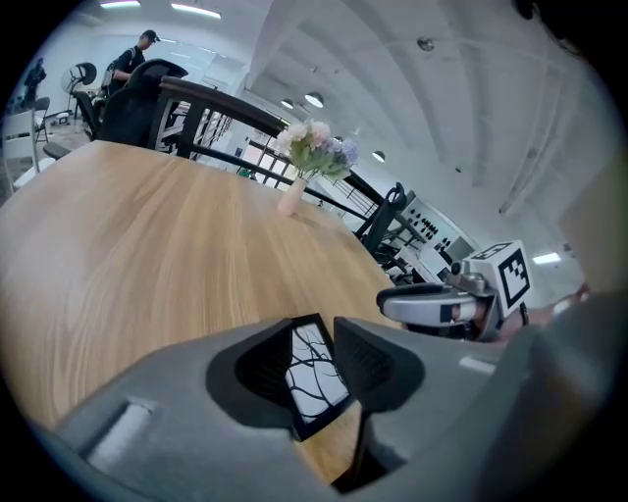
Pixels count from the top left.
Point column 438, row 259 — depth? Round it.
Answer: about 157 cm
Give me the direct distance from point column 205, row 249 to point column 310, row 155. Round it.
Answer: about 35 cm
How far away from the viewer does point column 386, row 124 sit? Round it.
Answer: about 388 cm
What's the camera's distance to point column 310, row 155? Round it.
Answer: about 38 cm
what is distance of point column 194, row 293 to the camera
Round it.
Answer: about 16 cm
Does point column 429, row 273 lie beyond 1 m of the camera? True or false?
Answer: true
